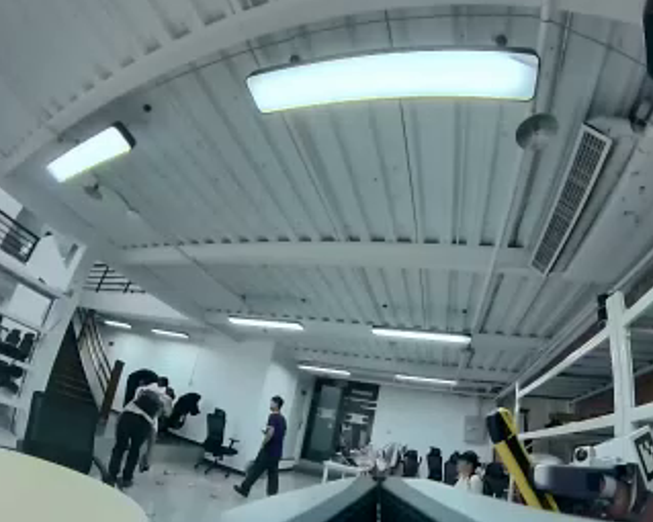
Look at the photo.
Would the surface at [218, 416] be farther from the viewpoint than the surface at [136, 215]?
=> yep
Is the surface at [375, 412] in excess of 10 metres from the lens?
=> nope
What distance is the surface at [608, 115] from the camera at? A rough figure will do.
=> 1.2 metres
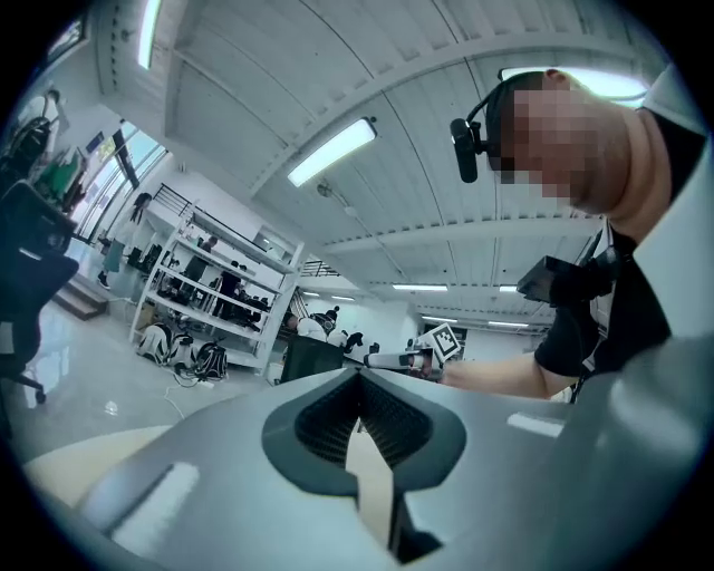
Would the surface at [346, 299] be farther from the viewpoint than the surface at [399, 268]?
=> yep
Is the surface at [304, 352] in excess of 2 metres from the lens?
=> nope
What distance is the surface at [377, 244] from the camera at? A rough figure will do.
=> 3.0 metres
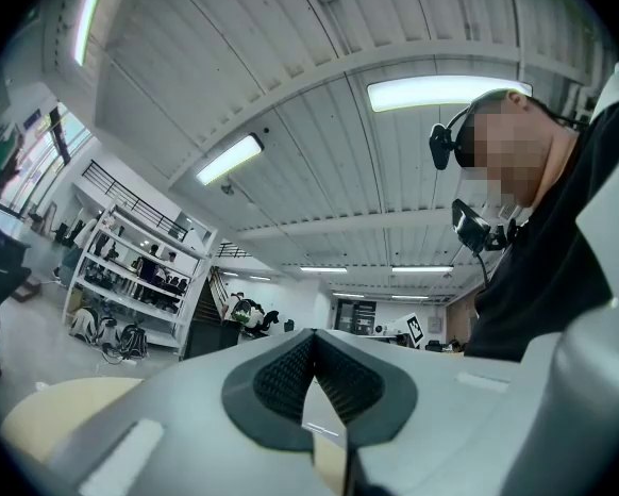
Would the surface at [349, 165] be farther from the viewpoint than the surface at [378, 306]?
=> nope
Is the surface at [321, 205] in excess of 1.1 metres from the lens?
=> yep
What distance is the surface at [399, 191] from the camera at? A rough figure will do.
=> 1.8 metres
